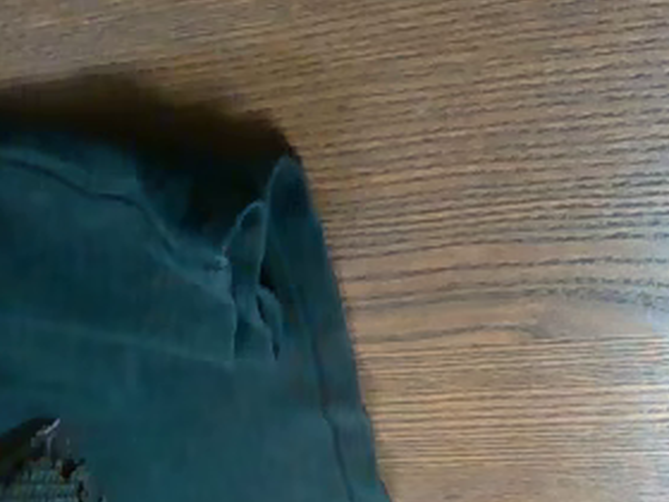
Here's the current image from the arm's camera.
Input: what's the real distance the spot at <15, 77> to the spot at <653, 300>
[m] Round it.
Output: They're about 0.16 meters apart.
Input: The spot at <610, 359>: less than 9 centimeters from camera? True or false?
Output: False
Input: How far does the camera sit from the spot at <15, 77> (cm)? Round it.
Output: The camera is 19 centimeters from the spot at <15, 77>.
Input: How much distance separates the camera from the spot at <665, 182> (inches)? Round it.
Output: Looks like 6 inches.
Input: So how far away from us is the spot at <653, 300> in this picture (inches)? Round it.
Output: About 7 inches from the camera.
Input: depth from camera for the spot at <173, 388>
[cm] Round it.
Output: 23 centimeters from the camera.
